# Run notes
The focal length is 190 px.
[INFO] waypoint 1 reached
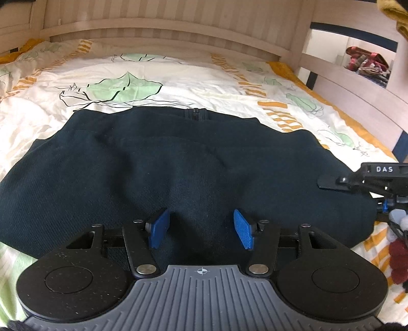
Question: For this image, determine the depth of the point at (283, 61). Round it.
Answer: It's about 45 inches away.

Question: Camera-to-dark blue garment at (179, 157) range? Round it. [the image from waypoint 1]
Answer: About 7 inches from the camera.

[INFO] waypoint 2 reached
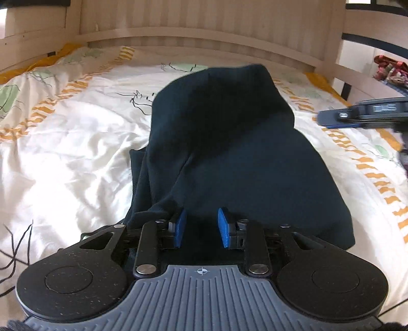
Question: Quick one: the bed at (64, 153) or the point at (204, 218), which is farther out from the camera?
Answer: It's the bed at (64, 153).

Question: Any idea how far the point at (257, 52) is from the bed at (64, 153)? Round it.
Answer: Roughly 51 inches in a straight line.

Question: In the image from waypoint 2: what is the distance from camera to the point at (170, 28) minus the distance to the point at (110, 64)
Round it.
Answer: 7 inches more distance.

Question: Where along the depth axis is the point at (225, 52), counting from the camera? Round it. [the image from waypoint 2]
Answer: Roughly 43 inches from the viewpoint.

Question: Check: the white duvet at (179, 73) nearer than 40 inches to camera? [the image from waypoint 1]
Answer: Yes.

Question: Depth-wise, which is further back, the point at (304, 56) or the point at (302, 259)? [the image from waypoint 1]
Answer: Probably the point at (304, 56).

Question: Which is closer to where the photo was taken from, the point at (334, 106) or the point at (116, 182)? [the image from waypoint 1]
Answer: The point at (116, 182) sits closer.

